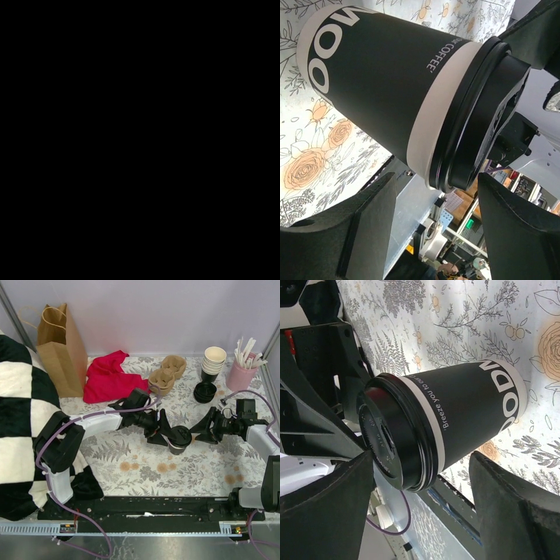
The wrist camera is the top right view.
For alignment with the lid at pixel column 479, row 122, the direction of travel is right.
